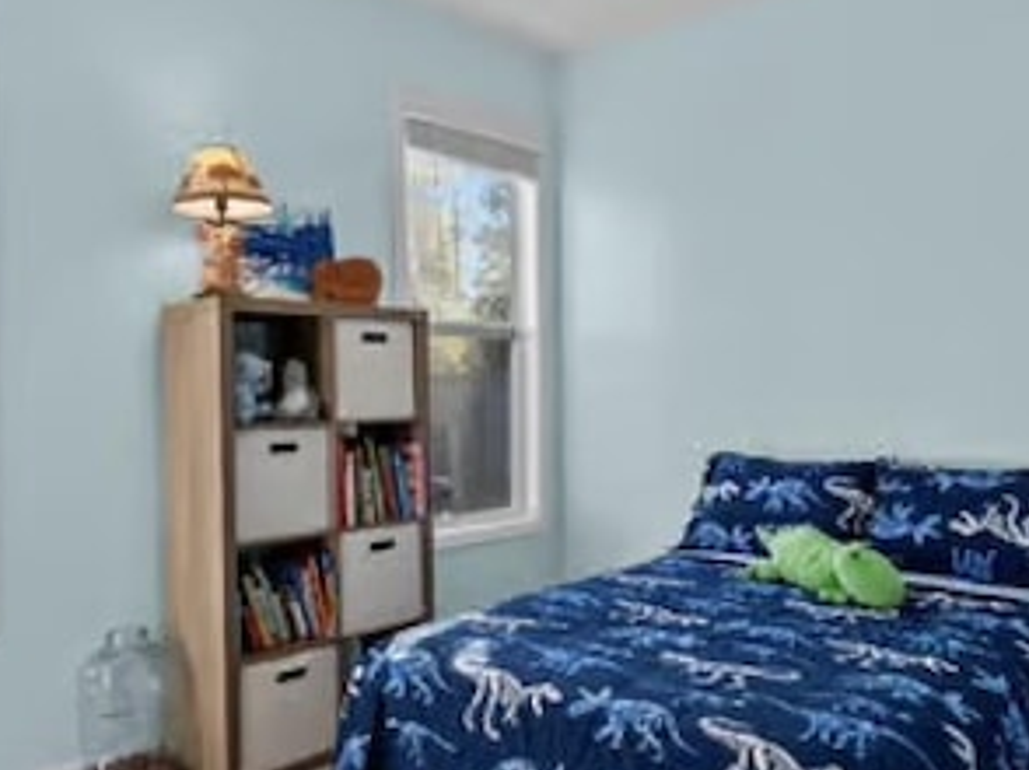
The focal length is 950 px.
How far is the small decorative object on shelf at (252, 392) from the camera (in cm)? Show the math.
Edges: (253, 351), (253, 423)
True size ≈ 21.8 cm
Size in the image = 423 - 351 = 72 px
Depth = focal length × true size / size in the image = 950 × 21.8 / 72 = 287.6 cm
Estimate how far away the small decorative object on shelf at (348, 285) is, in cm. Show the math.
Edges: (313, 282), (384, 282)
True size ≈ 23.3 cm
Size in the image = 384 - 313 = 71 px
Depth = focal length × true size / size in the image = 950 × 23.3 / 71 = 311.8 cm
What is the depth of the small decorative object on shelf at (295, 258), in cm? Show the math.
Edges: (242, 252), (337, 252)
True size ≈ 30.8 cm
Size in the image = 337 - 242 = 95 px
Depth = focal length × true size / size in the image = 950 × 30.8 / 95 = 308.0 cm
